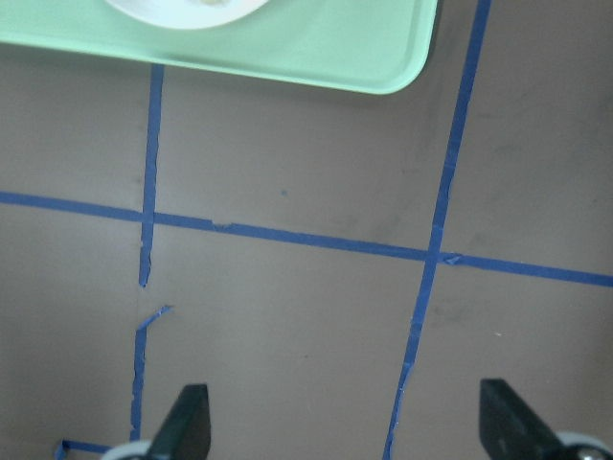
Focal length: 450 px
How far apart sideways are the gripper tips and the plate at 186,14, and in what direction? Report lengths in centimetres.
left by 10.4 cm
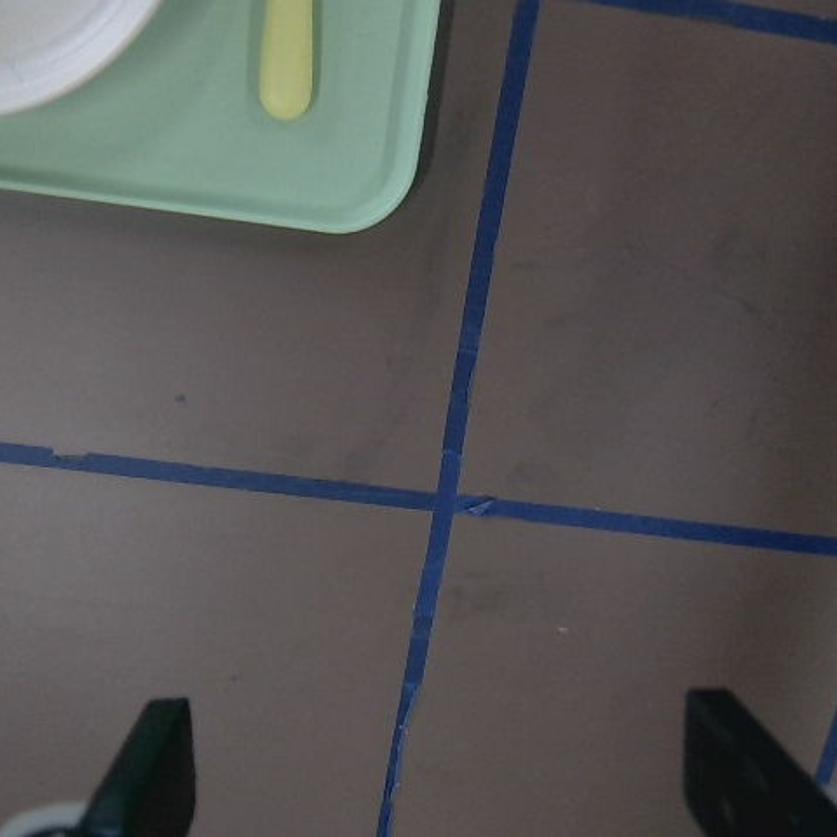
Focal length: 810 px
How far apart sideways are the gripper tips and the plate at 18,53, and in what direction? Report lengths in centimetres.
left by 16.1 cm
